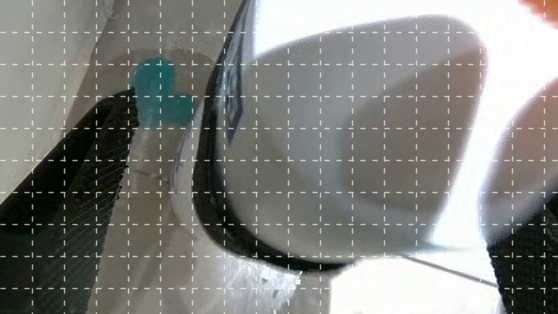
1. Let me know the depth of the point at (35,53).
From where the picture was taken, the point at (35,53) is about 8.9 inches away.
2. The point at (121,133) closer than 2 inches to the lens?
No
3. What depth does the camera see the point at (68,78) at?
By my estimate, the point at (68,78) is 10.6 inches from the camera.
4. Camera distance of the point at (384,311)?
The z-distance from the camera to the point at (384,311) is 12.0 inches.
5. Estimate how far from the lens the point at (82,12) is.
The z-distance from the camera to the point at (82,12) is 10.4 inches.
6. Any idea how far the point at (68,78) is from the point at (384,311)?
The real-world distance between the point at (68,78) and the point at (384,311) is approximately 9.8 inches.
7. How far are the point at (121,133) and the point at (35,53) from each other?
The distance separating the point at (121,133) and the point at (35,53) is roughly 6.3 inches.
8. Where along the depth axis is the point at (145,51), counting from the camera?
From where the picture was taken, the point at (145,51) is about 11.3 inches away.
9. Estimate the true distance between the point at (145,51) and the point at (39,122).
Measured in 3D, the distance from the point at (145,51) to the point at (39,122) is 3.1 inches.
